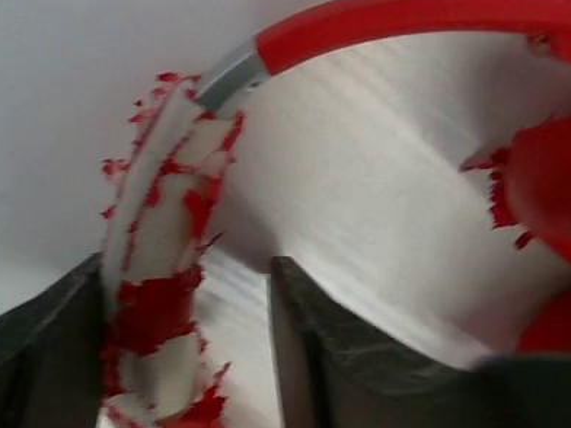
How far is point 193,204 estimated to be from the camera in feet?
0.393

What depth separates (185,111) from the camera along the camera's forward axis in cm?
11.3

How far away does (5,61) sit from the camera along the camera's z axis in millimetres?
118

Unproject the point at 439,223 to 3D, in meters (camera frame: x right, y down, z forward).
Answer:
(0.040, 0.002, 0.157)

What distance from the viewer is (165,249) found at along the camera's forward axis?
4.74 inches

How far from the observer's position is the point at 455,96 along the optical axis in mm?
141

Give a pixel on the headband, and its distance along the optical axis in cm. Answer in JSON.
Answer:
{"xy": [443, 5], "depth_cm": 10.9}

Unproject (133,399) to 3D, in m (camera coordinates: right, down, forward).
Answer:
(-0.036, 0.044, 0.131)

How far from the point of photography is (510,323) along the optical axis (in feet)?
0.580

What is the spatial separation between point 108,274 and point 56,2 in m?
0.059

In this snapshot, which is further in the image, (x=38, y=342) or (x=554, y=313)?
(x=554, y=313)

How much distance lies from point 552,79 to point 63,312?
4.82 inches

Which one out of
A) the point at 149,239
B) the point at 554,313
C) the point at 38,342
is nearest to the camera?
the point at 38,342

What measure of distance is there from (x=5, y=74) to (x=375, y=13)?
79 millimetres

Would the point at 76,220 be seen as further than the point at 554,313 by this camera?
No

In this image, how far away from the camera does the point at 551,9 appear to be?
11.0 cm

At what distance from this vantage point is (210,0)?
4.73 inches

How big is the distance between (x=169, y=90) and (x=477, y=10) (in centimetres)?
6.5
